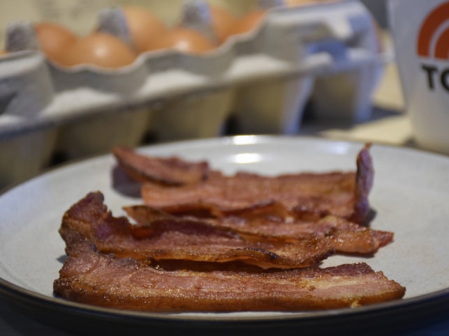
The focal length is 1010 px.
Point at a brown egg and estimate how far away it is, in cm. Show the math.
Pixel: (98, 51)
Endpoints: (61, 52), (133, 51)
Apparent span = √((133 - 61)² + (52 - 51)²) = 72 px
True span ≈ 4.5 cm
Depth = focal length · true span / apparent span = 1010 · 4.5 / 72 = 63.1 cm
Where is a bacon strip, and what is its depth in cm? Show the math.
Pixel: (216, 286)
Endpoints: (54, 283), (403, 291)
Apparent span = √((403 - 54)² + (291 - 283)²) = 349 px
True span ≈ 15.6 cm
Depth = focal length · true span / apparent span = 1010 · 15.6 / 349 = 45.1 cm
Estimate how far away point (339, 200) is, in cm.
54.7
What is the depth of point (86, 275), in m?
0.456
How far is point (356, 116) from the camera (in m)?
0.762
